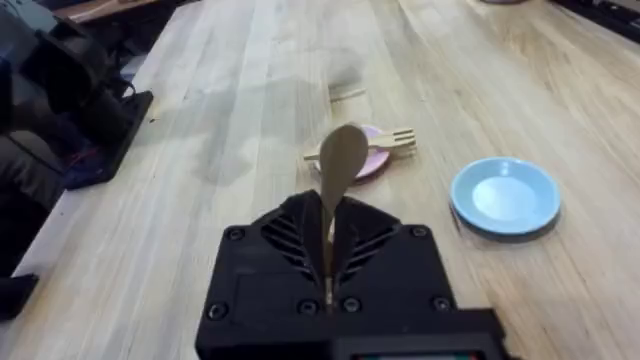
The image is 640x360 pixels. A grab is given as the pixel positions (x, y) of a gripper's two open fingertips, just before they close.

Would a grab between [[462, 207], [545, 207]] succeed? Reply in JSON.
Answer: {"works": false, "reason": "too_narrow"}

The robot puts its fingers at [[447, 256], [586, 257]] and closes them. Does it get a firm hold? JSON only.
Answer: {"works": false, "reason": "misses"}

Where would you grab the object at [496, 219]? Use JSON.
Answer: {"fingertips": [[444, 192], [566, 209]]}

